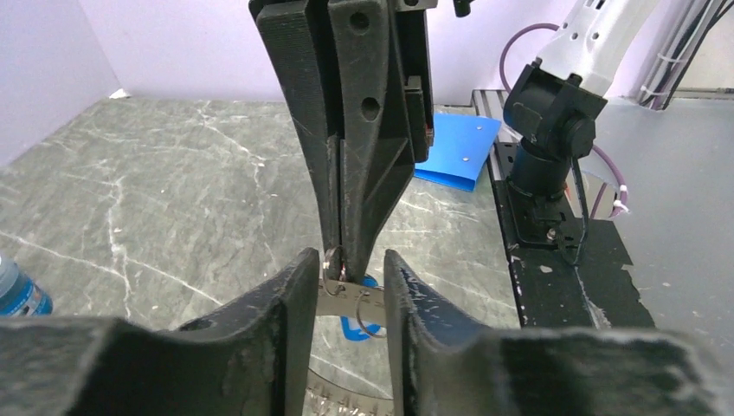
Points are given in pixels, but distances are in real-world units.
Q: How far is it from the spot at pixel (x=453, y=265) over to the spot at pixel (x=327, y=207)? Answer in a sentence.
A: The direct distance between the spot at pixel (x=453, y=265) and the spot at pixel (x=327, y=207) works out to 10.0 inches.
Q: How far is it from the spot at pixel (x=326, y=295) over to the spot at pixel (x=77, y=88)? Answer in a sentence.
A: The direct distance between the spot at pixel (x=326, y=295) and the spot at pixel (x=77, y=88) works out to 29.8 inches.
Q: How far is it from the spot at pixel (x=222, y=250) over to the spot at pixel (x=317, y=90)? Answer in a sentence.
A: The direct distance between the spot at pixel (x=222, y=250) and the spot at pixel (x=317, y=90) works out to 12.1 inches.
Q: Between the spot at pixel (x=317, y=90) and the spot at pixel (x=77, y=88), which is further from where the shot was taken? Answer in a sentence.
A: From the camera's viewpoint, the farther of the spot at pixel (x=77, y=88) and the spot at pixel (x=317, y=90) is the spot at pixel (x=77, y=88).
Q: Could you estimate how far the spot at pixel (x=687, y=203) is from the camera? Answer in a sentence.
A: In camera coordinates, the spot at pixel (x=687, y=203) has a depth of 17.6 inches.
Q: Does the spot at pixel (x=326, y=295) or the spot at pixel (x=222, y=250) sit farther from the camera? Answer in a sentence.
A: Between the spot at pixel (x=222, y=250) and the spot at pixel (x=326, y=295), the one that lies farther from the camera is the spot at pixel (x=222, y=250).
